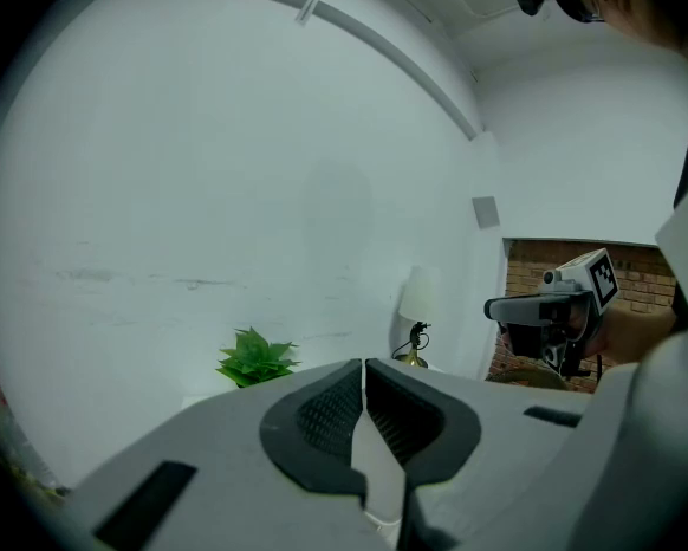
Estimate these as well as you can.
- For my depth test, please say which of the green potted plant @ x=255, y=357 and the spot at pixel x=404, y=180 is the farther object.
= spot at pixel x=404, y=180
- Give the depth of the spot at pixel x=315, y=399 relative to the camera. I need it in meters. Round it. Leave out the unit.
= 0.06
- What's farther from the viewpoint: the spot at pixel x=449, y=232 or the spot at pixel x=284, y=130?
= spot at pixel x=449, y=232
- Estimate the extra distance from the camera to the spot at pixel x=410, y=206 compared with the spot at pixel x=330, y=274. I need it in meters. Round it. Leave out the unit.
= 0.14
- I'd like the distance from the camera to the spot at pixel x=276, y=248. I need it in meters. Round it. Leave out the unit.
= 0.43
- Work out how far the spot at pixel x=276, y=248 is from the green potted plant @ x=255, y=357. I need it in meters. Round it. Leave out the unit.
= 0.25
